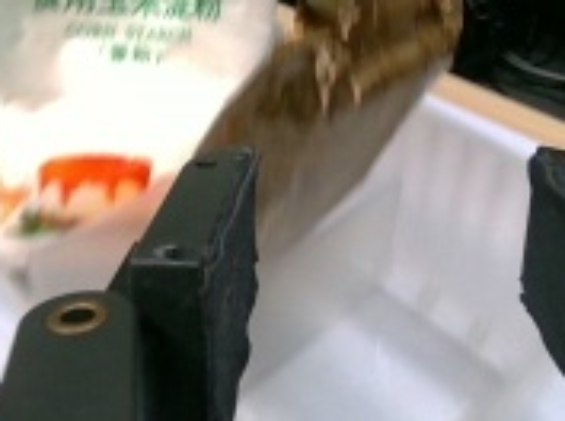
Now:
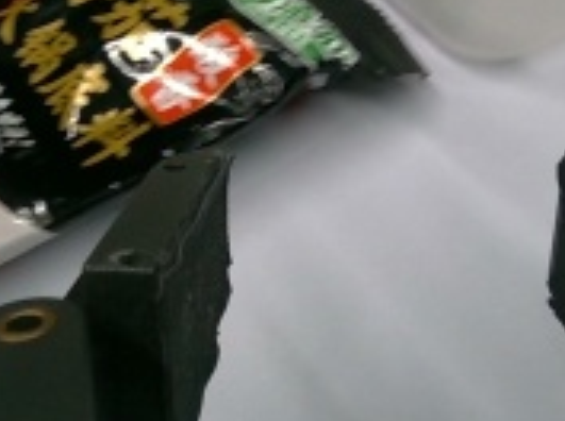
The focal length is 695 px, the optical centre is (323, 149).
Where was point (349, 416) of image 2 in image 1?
out of view
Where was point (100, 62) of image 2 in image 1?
out of view
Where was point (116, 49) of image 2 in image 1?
out of view
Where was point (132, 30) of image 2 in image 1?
out of view
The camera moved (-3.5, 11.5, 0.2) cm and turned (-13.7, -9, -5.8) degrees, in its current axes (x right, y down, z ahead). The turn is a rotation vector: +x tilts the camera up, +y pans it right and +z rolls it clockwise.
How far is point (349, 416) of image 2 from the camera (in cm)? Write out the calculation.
Same point in image 1: out of view, so can't triangulate
Depth by eye: about 15.5 cm
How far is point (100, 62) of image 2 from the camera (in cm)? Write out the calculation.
Same point in image 1: out of view, so can't triangulate
Depth by eye: about 18.7 cm
